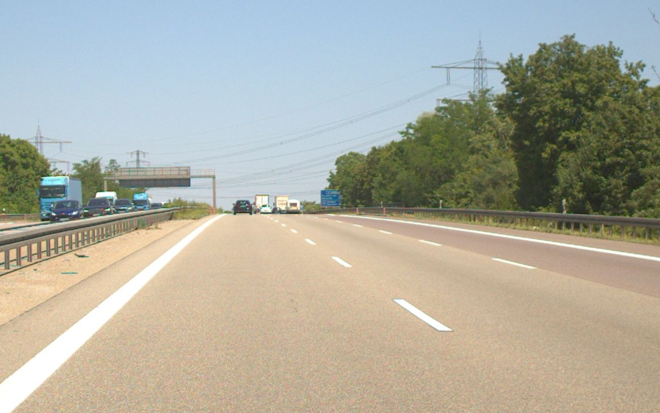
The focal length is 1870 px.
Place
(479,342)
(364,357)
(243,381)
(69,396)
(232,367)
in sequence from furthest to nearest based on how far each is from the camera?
(479,342) → (364,357) → (232,367) → (243,381) → (69,396)

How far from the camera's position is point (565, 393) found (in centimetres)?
1418

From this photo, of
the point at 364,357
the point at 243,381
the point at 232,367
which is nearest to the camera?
the point at 243,381

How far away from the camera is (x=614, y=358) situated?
56.6 feet

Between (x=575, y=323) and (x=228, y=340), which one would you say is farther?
(x=575, y=323)

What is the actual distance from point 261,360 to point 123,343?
2.02 meters

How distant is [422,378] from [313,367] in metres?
1.23

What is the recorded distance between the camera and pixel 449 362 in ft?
54.6

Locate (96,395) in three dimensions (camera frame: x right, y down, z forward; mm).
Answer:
(-1708, 1370, 13641)

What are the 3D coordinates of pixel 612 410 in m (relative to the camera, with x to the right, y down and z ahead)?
(1.98, 1.42, 13.23)

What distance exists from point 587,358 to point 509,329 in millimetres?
3452

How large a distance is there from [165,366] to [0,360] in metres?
1.56

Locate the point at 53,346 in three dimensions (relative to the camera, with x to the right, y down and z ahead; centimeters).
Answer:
(-267, 134, 1798)

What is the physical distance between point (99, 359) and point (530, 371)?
3.78 metres

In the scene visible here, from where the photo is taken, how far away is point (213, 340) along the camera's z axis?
728 inches

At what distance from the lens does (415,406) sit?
13262 mm

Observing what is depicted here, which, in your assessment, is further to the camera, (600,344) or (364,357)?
(600,344)

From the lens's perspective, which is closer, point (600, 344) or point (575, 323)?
point (600, 344)

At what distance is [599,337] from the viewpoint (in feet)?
64.6

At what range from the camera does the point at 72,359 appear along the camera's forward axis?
16.5m

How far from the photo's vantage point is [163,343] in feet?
59.5

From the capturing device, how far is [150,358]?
1670 centimetres

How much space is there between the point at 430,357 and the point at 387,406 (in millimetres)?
4016
